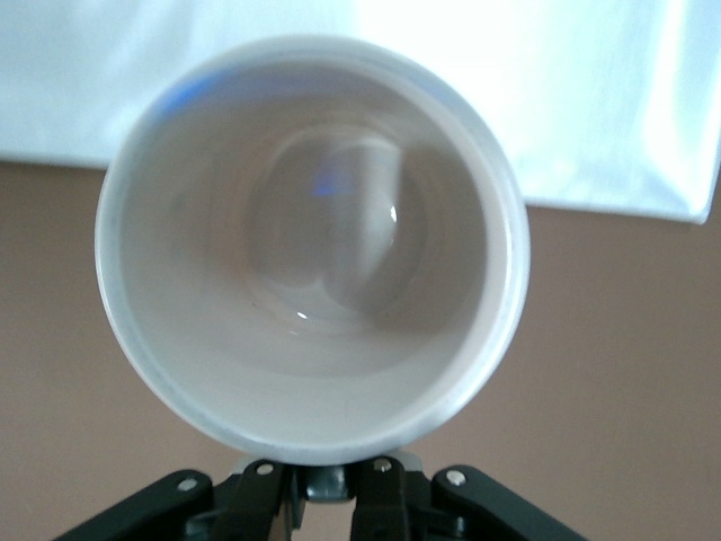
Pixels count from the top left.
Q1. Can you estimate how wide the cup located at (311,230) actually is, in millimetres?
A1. That'd be about 100 mm.

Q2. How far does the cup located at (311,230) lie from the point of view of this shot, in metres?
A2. It's about 0.180 m away.

